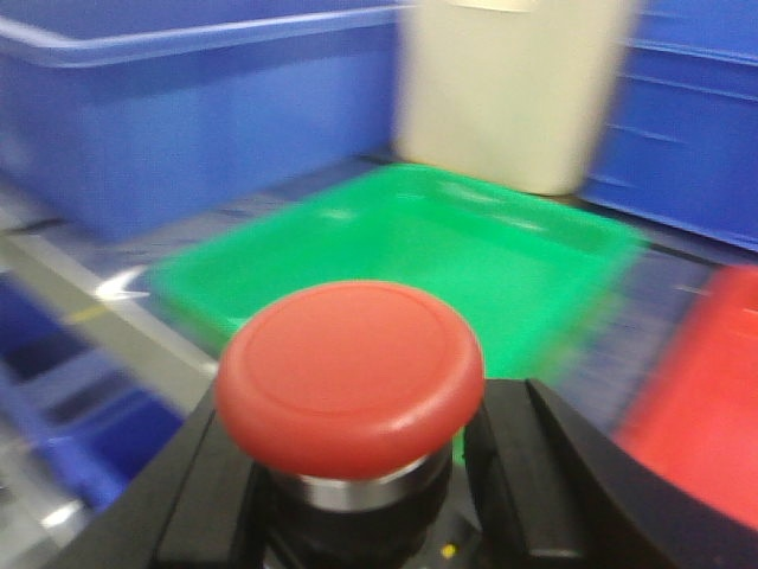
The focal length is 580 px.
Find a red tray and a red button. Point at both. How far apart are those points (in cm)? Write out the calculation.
Red tray: pixel (691, 427), depth ≈ 34.7 cm
Red button: pixel (351, 378), depth ≈ 8.4 cm
Offset across the image ≈ 20.4 cm
Depth offset = 34.7 - 8.4 = 26.3 cm
Distance = √(offset across the image² + depth offset²) = √(20.4² + 26.3²) = 33.3 cm
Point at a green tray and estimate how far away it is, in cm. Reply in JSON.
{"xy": [525, 266], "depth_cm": 50.8}
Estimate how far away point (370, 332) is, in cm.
9.3
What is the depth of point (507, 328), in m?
0.423
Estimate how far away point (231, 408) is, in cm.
8.1
